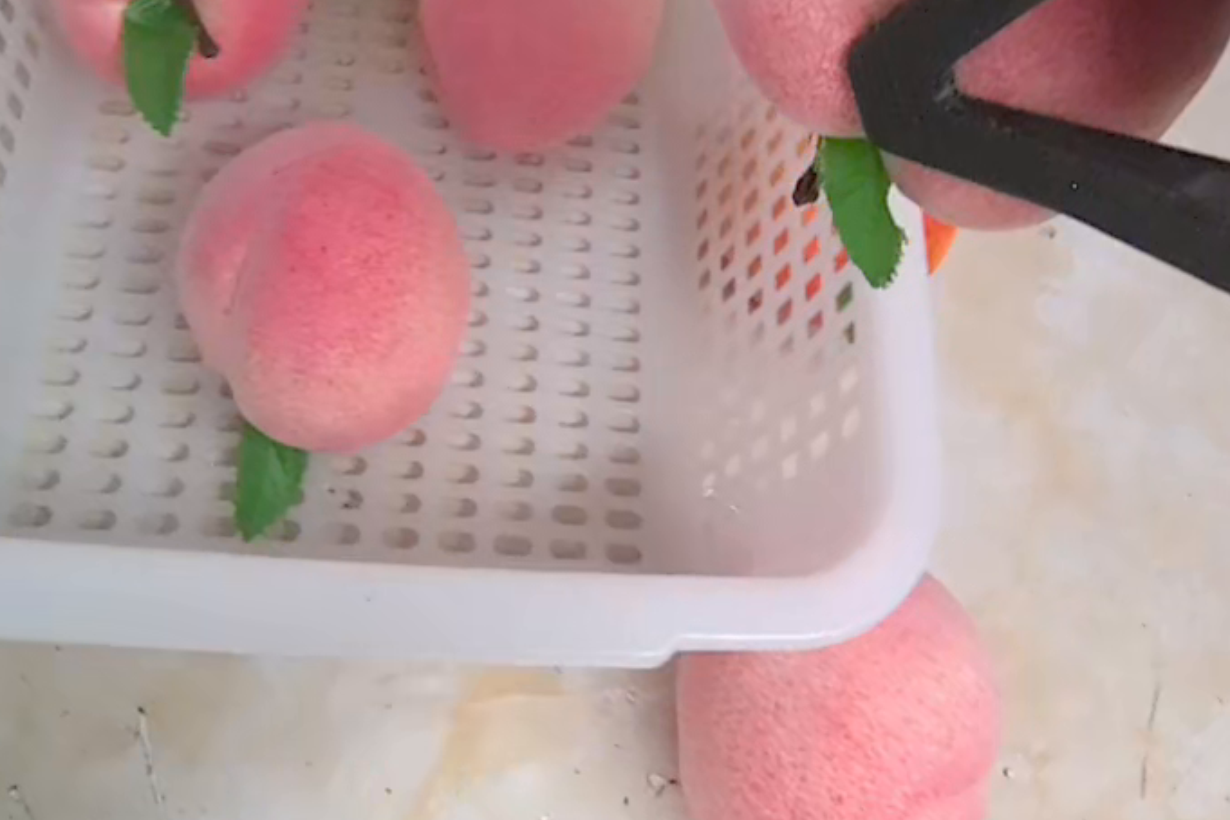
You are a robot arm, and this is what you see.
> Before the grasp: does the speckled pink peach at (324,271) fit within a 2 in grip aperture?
no
